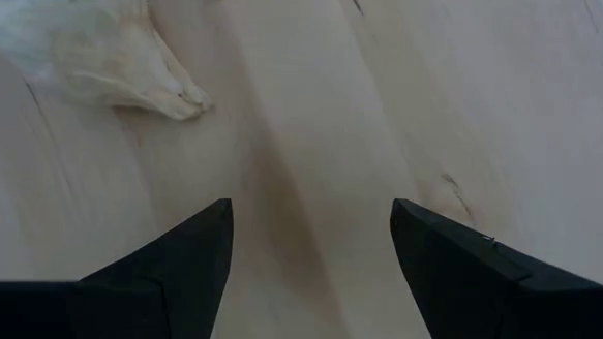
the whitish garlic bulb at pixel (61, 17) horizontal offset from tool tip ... left: 0.069 m
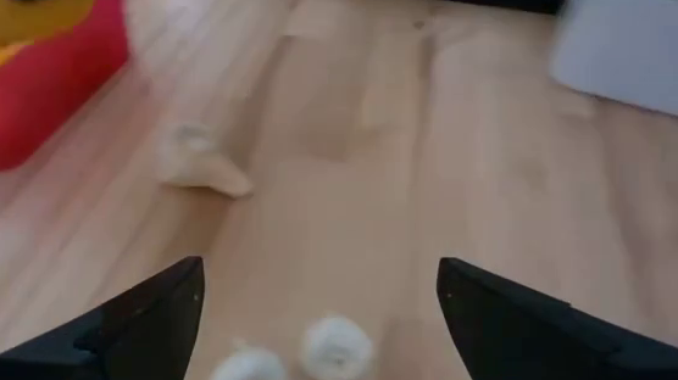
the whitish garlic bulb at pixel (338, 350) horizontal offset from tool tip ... right: 0.013 m
